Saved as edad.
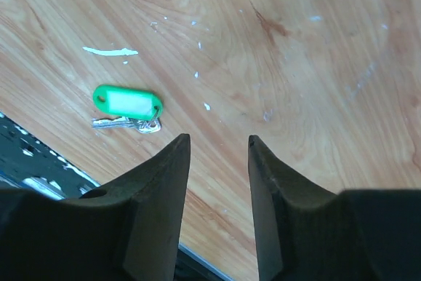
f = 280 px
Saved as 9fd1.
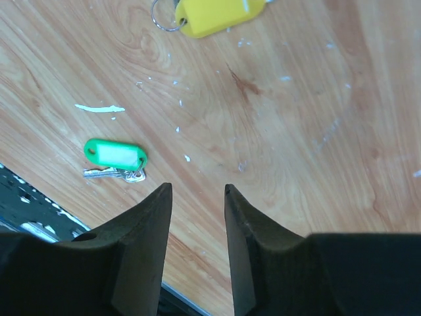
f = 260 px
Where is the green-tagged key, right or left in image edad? Left.
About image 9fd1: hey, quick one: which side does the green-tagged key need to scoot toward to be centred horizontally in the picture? Right.
